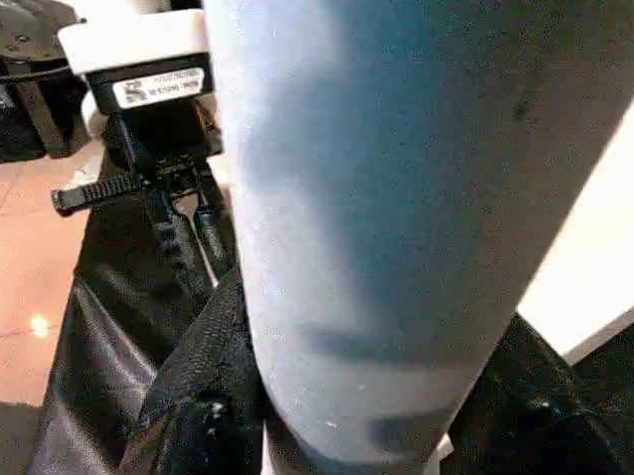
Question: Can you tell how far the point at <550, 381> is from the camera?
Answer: About 69 mm from the camera.

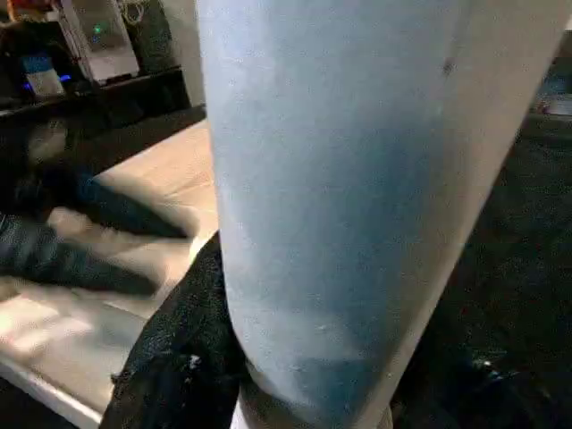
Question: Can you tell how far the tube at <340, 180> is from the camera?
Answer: About 44 mm from the camera.

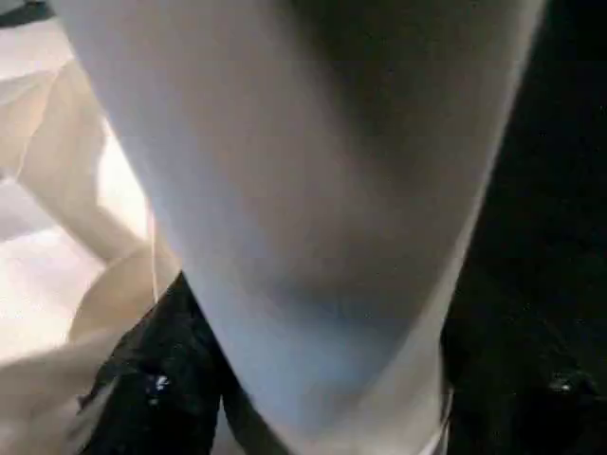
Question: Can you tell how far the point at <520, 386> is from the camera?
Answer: About 63 mm from the camera.

